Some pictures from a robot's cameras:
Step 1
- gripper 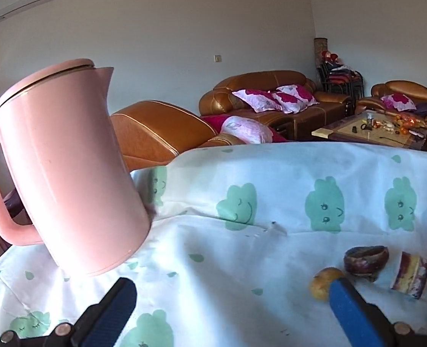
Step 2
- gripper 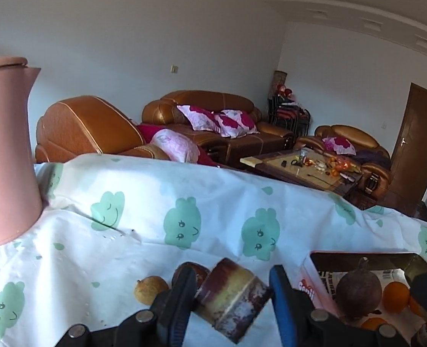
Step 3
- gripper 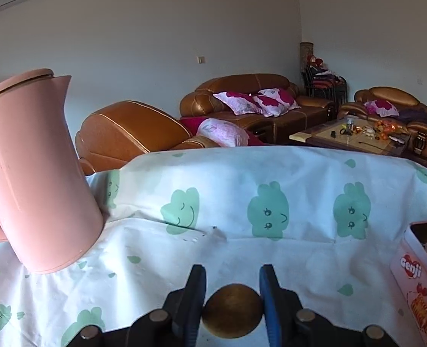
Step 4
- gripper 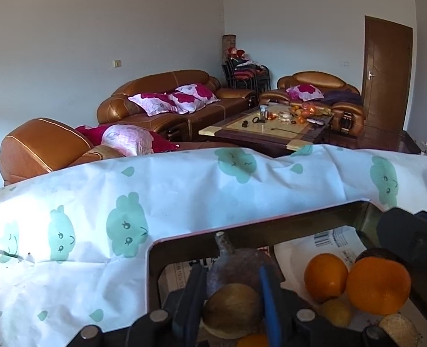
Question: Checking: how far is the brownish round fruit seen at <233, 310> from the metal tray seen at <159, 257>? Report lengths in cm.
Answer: 8.7 centimeters

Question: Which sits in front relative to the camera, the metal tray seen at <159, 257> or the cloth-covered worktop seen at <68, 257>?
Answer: the metal tray

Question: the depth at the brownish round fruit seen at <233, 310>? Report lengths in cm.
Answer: 9.0 centimeters

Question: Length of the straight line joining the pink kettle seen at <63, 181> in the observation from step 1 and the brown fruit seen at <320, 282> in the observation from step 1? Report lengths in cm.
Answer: 23.7 centimeters

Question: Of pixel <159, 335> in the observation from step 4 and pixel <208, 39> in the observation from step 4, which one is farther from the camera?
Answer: pixel <208, 39> in the observation from step 4

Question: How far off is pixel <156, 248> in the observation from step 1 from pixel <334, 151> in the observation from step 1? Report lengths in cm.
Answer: 22.9 centimeters

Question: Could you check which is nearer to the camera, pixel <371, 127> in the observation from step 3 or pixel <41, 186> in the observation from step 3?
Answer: pixel <41, 186> in the observation from step 3

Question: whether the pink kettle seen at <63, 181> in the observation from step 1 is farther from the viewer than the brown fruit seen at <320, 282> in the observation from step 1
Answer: yep

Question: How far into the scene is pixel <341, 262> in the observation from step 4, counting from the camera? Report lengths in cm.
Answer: 14.0 centimeters

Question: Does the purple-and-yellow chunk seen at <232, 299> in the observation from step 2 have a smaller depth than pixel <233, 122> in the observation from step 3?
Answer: yep

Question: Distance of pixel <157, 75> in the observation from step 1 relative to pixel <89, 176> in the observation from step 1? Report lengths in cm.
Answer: 231.8 centimeters

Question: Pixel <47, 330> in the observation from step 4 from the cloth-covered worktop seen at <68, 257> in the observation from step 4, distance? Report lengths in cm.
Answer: 8.7 centimeters

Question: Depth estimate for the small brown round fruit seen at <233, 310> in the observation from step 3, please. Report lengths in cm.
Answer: 8.9 centimeters

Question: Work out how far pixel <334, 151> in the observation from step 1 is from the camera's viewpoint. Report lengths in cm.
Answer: 24.6 centimeters

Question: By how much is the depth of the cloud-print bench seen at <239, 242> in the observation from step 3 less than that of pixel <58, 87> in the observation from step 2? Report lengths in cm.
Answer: 148.9 centimeters

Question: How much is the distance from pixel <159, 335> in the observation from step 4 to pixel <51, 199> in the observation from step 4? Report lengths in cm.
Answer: 23.5 centimeters

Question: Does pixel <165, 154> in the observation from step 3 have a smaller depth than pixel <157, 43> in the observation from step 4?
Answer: yep

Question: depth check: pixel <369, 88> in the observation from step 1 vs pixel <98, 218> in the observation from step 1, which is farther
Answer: pixel <369, 88> in the observation from step 1

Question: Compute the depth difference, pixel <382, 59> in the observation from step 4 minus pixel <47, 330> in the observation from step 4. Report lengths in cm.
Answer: 279.6 centimeters

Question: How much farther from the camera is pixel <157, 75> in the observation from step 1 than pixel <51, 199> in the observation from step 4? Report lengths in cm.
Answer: 200.6 centimeters

